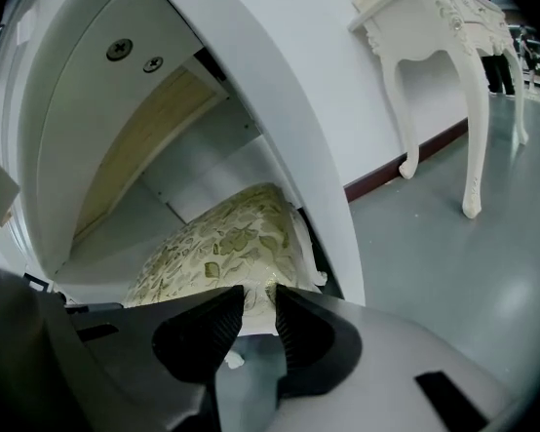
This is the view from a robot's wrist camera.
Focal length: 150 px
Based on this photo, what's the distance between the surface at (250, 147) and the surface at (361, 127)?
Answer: 19.3 inches
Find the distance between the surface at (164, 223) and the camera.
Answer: 24.3 inches
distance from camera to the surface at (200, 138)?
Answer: 20.4 inches
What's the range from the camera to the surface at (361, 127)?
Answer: 20.8 inches
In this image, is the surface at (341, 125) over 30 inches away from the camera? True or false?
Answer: false
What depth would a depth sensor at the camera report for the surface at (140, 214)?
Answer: 20.2 inches
